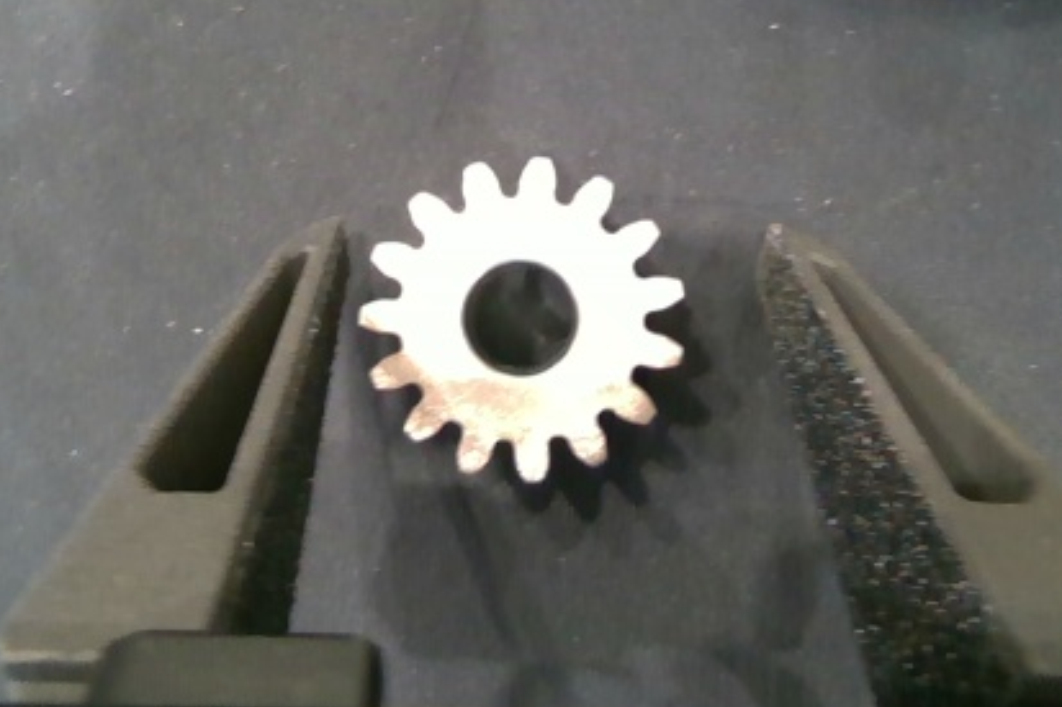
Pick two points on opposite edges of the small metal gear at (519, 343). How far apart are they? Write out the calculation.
Real size ~ 4.0 cm
Edge pixels: (515, 460), (527, 162)
Size in the image = sqrt((527 - 515)**2 + (460 - 162)**2) = 298 px
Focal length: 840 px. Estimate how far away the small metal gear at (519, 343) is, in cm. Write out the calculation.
Distance = focal length * real size / size in the image = 840 * 4.0 / 298 = 11.3 cm
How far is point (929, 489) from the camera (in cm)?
7.7
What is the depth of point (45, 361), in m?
0.137
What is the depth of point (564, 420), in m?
0.111
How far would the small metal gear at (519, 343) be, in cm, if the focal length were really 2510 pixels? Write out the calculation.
Distance = focal length * real size / size in the image = 2510 * 4.0 / 298 = 33.7 cm
